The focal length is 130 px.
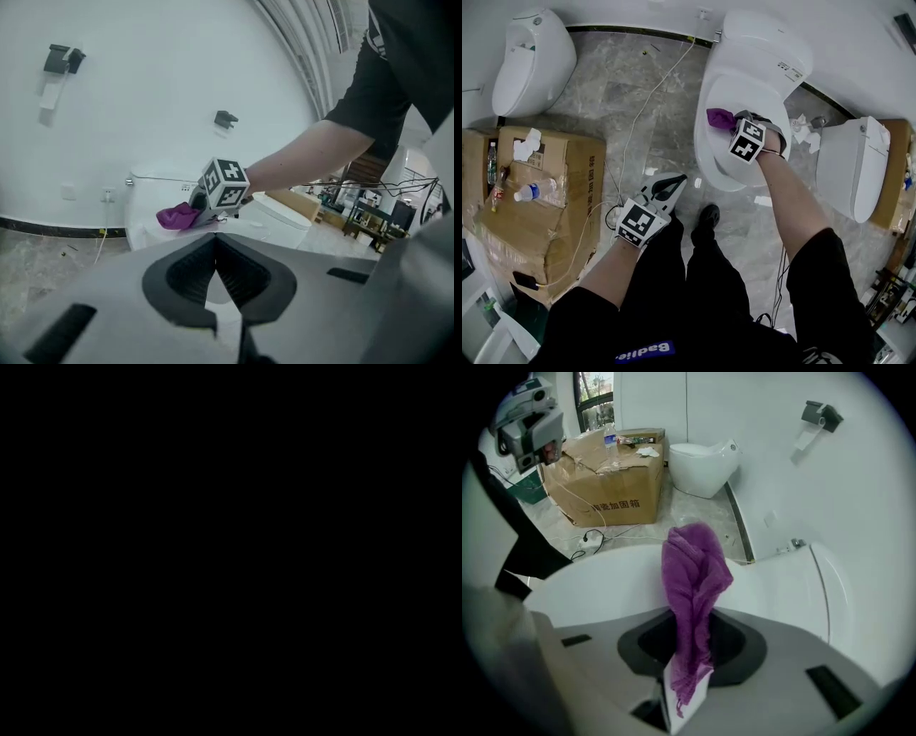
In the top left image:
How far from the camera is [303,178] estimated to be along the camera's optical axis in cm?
24.2

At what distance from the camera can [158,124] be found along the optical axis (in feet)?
2.23

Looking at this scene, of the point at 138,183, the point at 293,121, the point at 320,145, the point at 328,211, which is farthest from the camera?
the point at 328,211

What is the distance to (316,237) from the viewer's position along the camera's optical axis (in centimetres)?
203.0

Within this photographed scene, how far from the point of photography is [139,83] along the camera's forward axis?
500mm

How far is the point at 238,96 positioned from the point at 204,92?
363 mm

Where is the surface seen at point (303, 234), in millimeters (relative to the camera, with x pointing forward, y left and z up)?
(1018, -673, -463)

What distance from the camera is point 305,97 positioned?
207.5cm

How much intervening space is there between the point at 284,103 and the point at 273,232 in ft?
5.52

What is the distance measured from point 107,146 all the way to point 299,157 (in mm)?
864

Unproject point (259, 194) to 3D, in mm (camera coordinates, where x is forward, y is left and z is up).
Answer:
(1417, -362, -143)

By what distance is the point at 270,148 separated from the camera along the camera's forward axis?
66.63 inches

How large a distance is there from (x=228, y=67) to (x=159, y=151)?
89.8 cm

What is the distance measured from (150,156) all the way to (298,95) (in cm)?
253.4

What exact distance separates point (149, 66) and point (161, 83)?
0.13 metres

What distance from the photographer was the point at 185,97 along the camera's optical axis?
0.72 m

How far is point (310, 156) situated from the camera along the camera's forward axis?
0.732ft

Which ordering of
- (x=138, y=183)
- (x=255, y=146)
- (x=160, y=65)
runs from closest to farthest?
(x=138, y=183)
(x=160, y=65)
(x=255, y=146)

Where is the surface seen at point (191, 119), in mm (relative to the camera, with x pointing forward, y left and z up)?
(819, 244, 444)

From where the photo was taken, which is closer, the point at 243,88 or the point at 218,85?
the point at 218,85

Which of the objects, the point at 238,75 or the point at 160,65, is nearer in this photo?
the point at 160,65

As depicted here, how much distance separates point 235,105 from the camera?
3.391 ft

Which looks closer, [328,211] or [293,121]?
[293,121]
